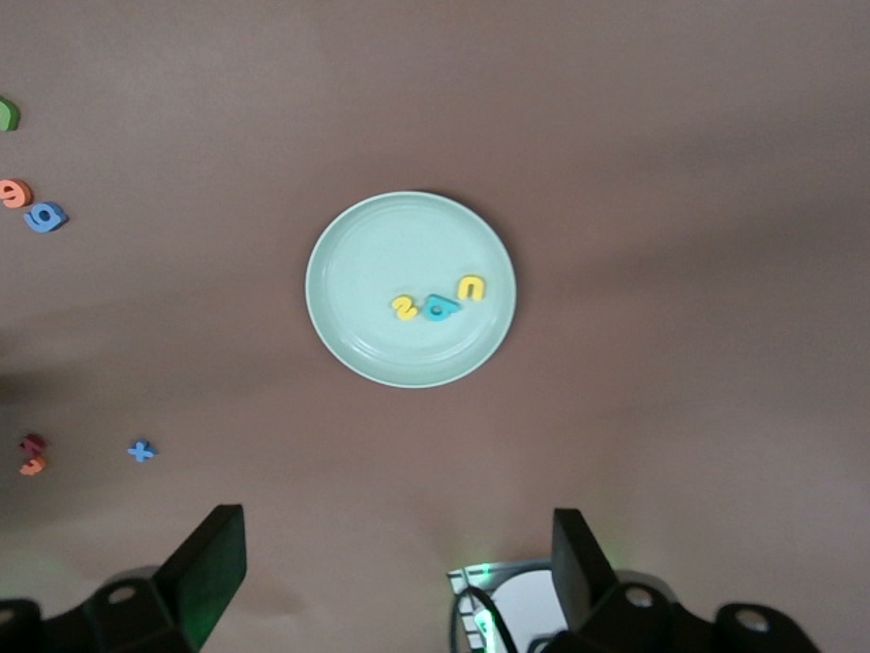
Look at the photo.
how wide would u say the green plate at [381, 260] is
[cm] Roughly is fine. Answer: Around 20 centimetres
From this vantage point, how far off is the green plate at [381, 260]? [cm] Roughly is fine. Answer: Around 51 centimetres
